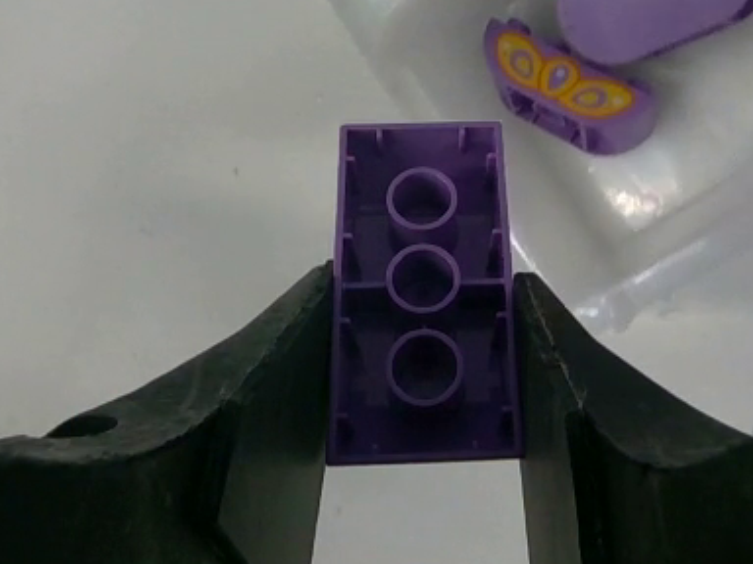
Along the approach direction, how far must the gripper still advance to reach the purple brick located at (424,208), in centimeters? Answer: Approx. 1.5 centimeters.
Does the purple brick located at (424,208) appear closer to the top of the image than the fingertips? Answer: Yes.
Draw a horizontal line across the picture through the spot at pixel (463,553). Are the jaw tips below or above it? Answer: Above.
